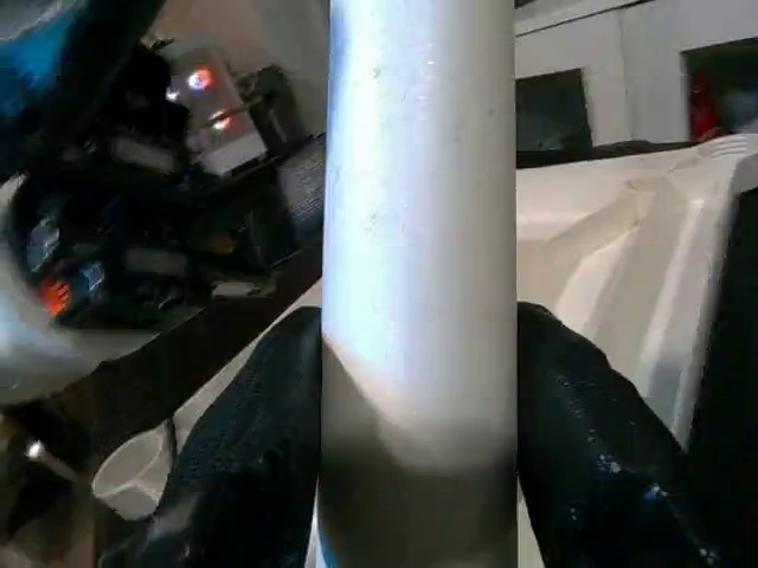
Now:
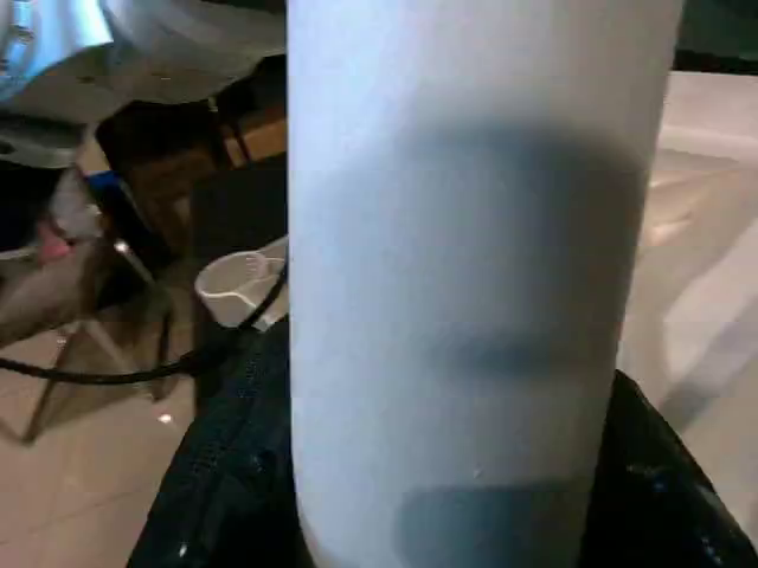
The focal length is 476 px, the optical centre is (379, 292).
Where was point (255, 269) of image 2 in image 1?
[151, 451]
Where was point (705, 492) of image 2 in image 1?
on the gripper
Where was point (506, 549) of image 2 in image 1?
out of view
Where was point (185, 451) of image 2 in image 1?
on the gripper
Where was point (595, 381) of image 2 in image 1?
on the gripper
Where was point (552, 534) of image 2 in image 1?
out of view
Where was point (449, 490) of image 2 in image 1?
out of view
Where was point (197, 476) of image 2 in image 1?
on the gripper
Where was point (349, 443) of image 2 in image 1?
out of view
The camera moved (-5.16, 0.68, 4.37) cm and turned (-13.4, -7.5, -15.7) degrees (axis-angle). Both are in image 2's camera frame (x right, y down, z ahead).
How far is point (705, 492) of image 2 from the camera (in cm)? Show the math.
Same point in image 1: it moves with the camera, so can't triangulate
Depth ≈ 6.0 cm
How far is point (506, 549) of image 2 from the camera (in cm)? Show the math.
Same point in image 1: out of view, so can't triangulate
Depth ≈ 6.2 cm
